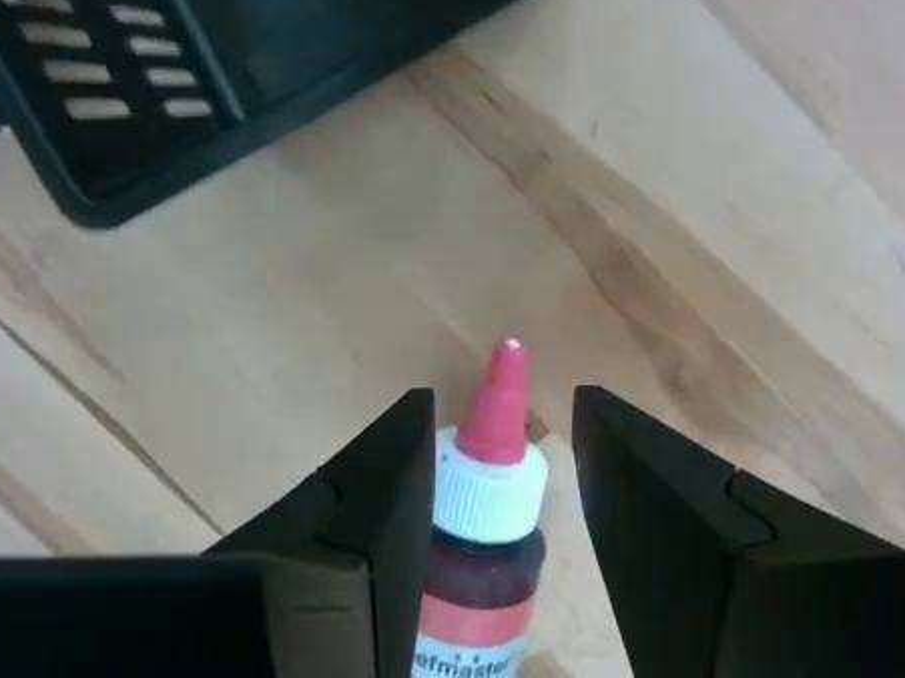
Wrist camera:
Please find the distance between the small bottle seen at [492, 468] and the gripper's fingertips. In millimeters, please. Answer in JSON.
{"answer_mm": 35}
